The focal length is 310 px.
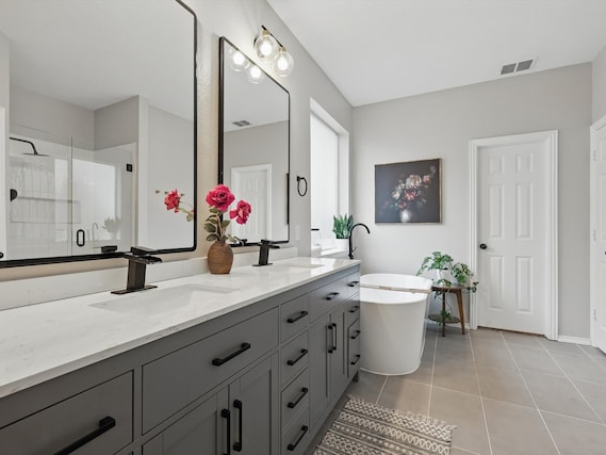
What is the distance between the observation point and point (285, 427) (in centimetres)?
130

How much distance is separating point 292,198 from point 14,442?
215cm

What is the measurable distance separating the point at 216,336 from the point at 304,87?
8.06ft

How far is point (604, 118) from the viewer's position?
2875 mm

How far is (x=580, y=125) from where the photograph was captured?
319 centimetres

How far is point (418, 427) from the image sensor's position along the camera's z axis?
72.0 inches

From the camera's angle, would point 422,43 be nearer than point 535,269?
Yes

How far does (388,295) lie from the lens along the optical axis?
2944 millimetres

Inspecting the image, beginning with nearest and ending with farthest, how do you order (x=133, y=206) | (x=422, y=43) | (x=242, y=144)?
1. (x=133, y=206)
2. (x=242, y=144)
3. (x=422, y=43)

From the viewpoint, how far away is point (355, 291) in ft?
7.43

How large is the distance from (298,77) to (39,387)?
2725 mm

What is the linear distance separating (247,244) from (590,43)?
3444 mm

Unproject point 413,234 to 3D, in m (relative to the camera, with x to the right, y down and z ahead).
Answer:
(1.34, 0.09, 3.87)

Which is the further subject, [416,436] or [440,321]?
[440,321]

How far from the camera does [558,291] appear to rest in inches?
129

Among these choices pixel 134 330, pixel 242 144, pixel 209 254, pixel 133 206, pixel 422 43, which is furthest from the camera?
pixel 422 43

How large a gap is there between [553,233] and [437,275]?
1174 mm

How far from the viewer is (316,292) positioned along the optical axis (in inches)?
63.5

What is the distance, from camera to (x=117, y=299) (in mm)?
1026

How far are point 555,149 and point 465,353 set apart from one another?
7.30ft

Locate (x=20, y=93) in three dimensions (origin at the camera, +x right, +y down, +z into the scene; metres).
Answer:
(-0.87, -0.41, 0.93)

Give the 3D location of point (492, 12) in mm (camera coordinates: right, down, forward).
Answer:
(1415, -1613, 2406)

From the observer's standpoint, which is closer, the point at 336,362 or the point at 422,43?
the point at 336,362
